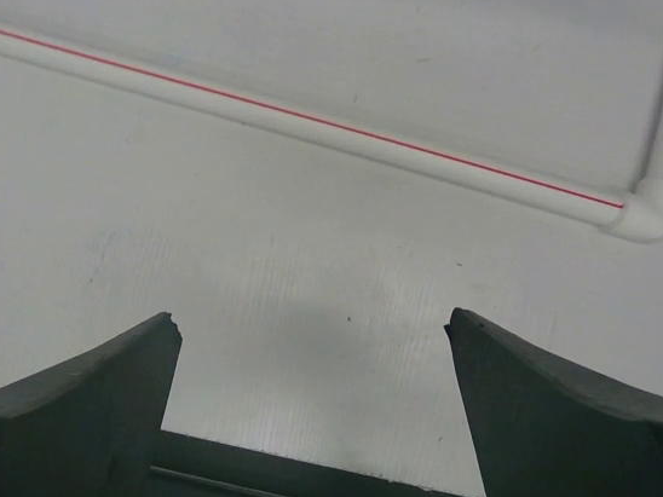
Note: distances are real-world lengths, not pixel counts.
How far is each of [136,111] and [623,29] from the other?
412 millimetres

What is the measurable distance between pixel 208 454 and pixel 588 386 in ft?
1.115

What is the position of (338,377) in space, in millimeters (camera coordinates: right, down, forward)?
(5, 103, 371)

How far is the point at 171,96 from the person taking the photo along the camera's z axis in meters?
0.388

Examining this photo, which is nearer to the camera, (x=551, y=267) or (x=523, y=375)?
(x=523, y=375)

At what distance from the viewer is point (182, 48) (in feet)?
1.289

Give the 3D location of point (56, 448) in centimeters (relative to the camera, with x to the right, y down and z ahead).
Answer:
(-4.7, 3.4, 7.8)

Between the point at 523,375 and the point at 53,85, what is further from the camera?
the point at 53,85

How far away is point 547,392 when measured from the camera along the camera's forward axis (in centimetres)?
8.7

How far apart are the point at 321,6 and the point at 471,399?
367mm

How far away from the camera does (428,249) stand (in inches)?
15.03

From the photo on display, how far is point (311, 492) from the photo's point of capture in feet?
1.193

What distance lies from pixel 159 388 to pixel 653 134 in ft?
1.413

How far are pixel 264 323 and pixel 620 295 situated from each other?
0.934 feet

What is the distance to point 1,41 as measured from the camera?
389 mm

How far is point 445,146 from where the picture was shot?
1.281 feet

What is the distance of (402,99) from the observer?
393mm

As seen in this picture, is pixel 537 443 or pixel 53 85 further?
pixel 53 85

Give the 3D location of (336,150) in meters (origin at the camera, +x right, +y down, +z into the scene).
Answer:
(0.004, -0.080, 0.388)

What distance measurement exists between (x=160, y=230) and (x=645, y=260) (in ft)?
1.281

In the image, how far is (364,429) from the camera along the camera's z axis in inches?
14.48
